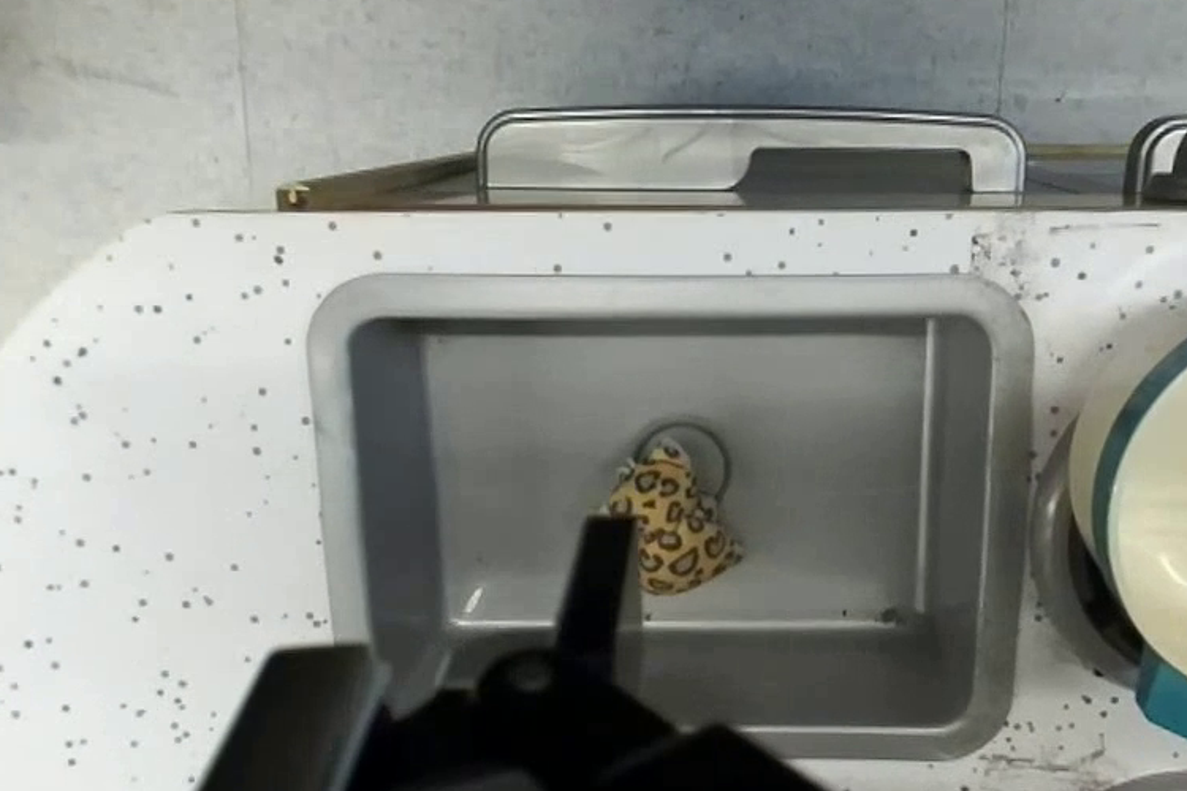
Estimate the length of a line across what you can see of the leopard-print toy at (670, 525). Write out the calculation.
True size ≈ 6.0 cm
Edges: (637, 458), (700, 586)
Size in pixels = sqrt((700 - 637)^2 + (586 - 458)^2) = 143 px
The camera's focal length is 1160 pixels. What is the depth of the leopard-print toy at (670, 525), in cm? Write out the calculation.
Depth = focal length * true size / size in pixels = 1160 * 6.0 / 143 = 48.7 cm
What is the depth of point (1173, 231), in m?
0.410
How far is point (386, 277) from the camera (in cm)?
41.6
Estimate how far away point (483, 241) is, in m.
0.413
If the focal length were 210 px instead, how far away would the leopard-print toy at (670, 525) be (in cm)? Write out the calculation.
Depth = focal length * true size / size in pixels = 210 * 6.0 / 143 = 8.8 cm
